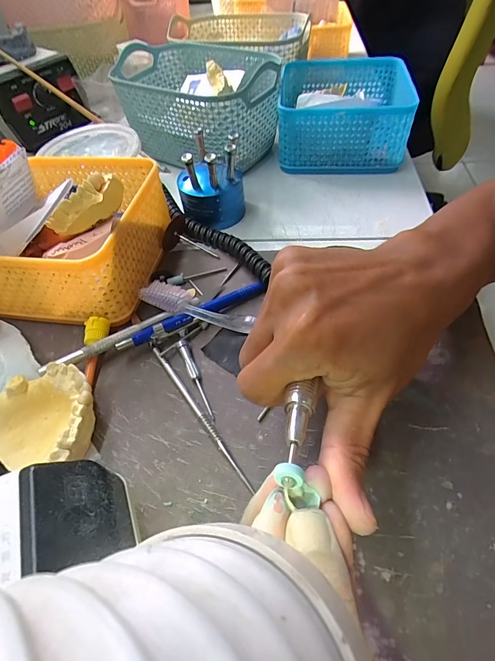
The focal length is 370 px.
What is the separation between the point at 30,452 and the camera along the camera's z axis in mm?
209

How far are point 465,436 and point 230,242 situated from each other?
0.214 meters

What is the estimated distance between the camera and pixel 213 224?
0.334 metres

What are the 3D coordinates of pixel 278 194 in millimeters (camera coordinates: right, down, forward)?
(31, -138, 370)

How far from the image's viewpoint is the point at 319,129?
349mm

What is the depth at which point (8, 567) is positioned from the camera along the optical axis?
12.1cm

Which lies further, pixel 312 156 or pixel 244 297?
pixel 312 156

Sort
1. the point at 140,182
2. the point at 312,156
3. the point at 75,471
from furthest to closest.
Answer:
1. the point at 312,156
2. the point at 140,182
3. the point at 75,471

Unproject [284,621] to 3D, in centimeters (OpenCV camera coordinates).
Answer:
(0.6, 4.7, 5.9)

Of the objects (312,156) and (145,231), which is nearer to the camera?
(145,231)

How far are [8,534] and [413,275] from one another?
0.196 m

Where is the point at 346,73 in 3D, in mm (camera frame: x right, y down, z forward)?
(115, -298, 423)

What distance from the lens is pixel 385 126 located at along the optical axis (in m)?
0.340

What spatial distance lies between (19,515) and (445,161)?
53.87 inches

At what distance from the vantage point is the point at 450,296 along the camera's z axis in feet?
0.612

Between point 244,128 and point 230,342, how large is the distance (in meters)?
0.225

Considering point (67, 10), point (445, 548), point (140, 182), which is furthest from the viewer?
point (67, 10)

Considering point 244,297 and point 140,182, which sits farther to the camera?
point 140,182

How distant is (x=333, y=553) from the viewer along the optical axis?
0.120 m

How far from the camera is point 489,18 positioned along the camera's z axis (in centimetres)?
90.9

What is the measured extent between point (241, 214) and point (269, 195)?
1.89 inches

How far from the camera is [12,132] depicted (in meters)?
0.432

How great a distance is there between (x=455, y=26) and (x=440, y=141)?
0.342 m
